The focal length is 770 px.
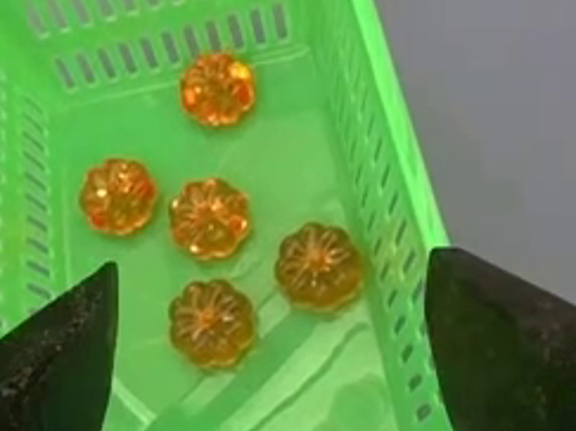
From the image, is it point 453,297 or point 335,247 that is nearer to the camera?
point 453,297

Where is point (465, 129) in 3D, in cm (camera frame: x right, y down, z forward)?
(5.2, -2.6, 23.7)

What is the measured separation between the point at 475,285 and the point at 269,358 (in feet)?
0.407

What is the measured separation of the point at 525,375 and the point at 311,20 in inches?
6.58

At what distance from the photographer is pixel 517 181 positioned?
22.9 cm

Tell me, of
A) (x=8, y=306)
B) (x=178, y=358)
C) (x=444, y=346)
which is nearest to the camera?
(x=444, y=346)

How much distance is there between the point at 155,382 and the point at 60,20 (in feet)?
0.358

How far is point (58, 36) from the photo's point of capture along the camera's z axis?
0.225m

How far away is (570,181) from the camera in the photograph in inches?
8.95

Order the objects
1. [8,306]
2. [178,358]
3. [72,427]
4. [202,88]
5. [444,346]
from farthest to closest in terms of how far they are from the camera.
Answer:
1. [202,88]
2. [178,358]
3. [8,306]
4. [444,346]
5. [72,427]

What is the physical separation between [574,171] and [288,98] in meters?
0.085

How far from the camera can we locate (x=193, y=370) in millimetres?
213

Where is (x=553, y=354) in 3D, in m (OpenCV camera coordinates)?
(0.025, 0.013, 0.078)

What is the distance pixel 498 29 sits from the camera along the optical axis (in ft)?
0.820

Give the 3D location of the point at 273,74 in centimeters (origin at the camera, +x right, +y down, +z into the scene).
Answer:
(-0.5, -4.5, 24.4)

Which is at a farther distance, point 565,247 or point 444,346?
point 565,247

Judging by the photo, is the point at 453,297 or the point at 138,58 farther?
the point at 138,58

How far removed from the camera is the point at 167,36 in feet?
0.764

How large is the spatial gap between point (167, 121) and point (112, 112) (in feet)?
0.063

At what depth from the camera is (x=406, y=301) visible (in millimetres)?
188

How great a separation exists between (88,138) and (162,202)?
3.5 centimetres

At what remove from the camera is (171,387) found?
212mm

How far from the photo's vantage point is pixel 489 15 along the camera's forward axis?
0.827 feet
